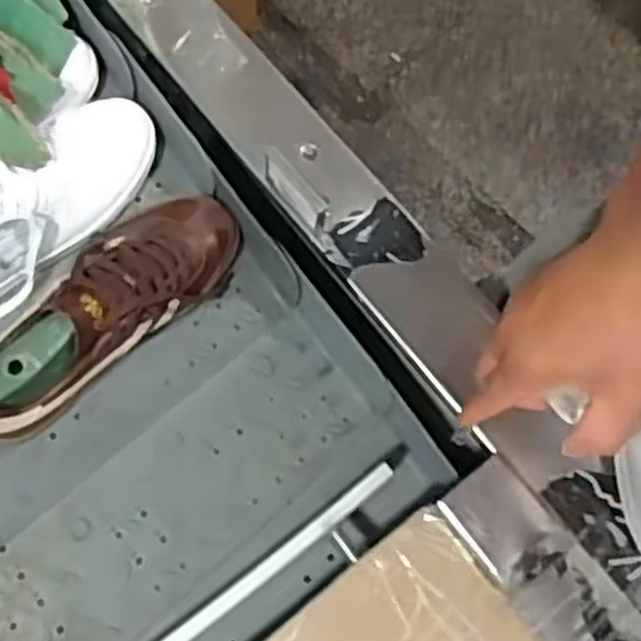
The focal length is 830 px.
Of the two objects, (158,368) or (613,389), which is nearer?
(613,389)

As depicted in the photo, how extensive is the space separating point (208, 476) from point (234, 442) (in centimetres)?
3.5

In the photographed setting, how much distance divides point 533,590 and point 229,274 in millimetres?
332

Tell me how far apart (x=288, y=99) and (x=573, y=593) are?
1.427ft

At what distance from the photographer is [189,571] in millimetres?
675

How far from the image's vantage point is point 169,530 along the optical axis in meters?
0.682

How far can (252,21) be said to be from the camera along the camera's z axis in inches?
63.18

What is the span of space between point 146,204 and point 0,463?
0.250 m

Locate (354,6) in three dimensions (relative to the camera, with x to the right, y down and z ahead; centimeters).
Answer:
(6.6, -63.1, 161.1)

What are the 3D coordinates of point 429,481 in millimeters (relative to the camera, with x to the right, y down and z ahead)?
(87, 130, 726)

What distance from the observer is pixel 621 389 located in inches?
19.96

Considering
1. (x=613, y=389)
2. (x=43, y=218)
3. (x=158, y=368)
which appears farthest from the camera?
(x=158, y=368)

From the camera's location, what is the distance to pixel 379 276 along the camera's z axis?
660 millimetres

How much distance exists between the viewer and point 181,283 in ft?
2.129

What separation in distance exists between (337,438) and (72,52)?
40.9cm

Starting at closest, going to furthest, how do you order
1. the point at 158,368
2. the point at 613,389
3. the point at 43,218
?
the point at 613,389, the point at 43,218, the point at 158,368

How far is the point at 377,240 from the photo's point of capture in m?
0.668

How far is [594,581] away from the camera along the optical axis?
62.2 centimetres

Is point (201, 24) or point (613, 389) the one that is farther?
point (201, 24)

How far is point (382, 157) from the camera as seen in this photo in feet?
4.980

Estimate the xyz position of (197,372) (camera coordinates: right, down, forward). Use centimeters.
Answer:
(-10.8, 4.2, 71.0)

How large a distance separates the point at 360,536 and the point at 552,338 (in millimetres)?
275
